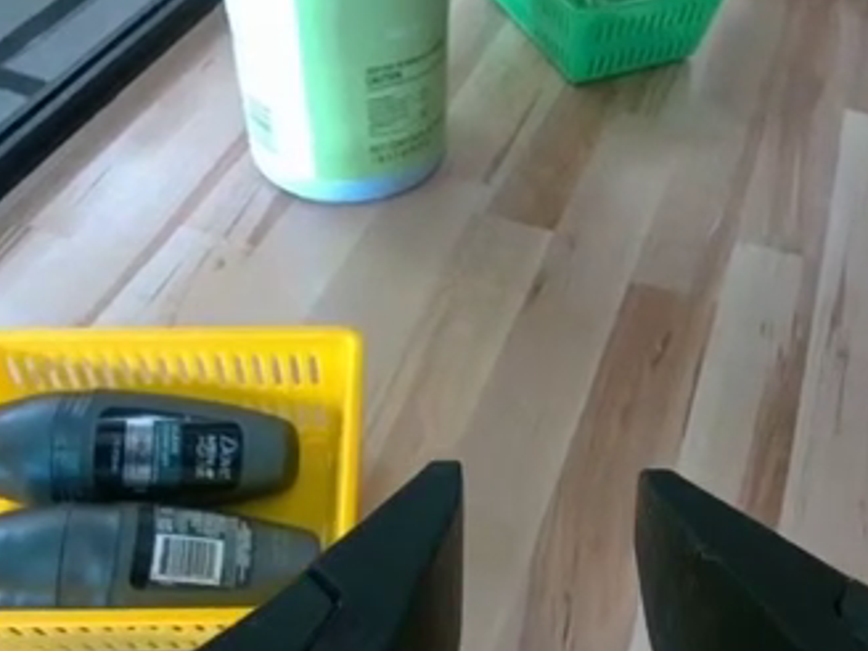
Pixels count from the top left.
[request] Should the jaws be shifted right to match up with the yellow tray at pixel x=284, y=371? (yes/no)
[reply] No.
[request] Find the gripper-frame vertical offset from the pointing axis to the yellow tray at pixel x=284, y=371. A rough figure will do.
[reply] 6 centimeters down.
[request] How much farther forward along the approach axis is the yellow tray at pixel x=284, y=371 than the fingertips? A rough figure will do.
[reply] 21 centimeters.
